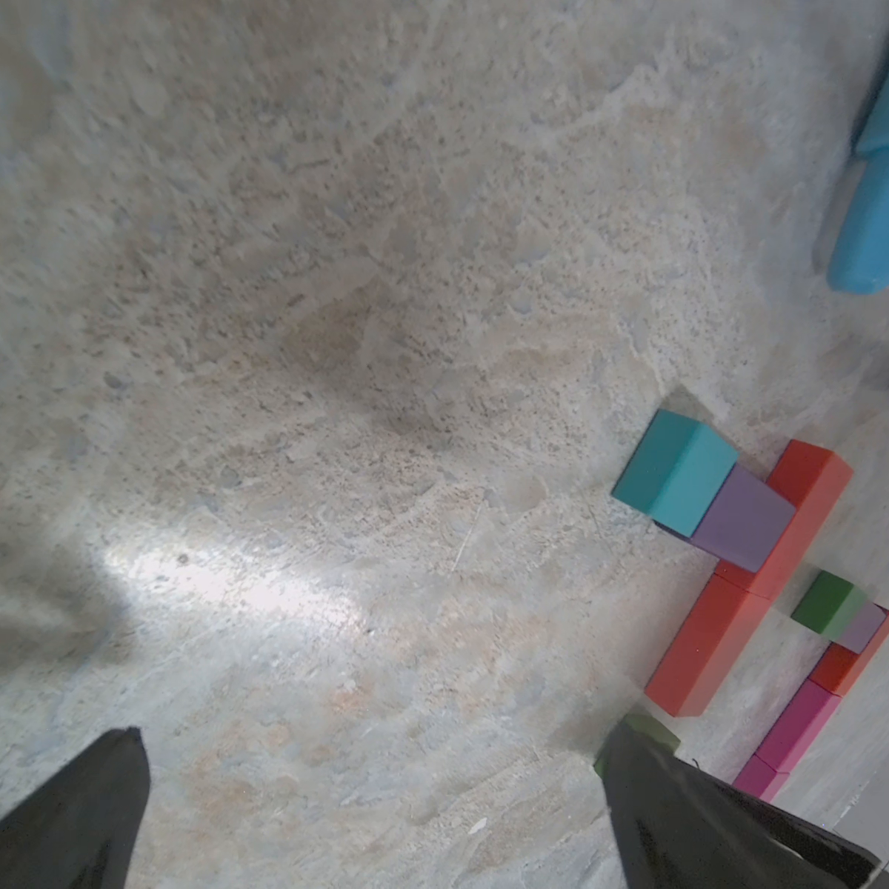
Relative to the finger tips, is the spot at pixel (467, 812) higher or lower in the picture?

lower

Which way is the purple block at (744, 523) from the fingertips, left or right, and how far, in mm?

130 millimetres to the right

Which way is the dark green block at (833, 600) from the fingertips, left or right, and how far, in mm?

238 millimetres to the right

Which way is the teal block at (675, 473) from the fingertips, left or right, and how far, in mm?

89 millimetres to the right

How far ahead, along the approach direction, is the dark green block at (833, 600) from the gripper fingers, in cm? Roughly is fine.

14 centimetres

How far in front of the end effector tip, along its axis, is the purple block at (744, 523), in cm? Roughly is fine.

9 centimetres

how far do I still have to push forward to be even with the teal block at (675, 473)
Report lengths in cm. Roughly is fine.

7 centimetres

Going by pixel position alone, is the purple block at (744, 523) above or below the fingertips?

above

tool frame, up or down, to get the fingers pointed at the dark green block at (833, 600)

down

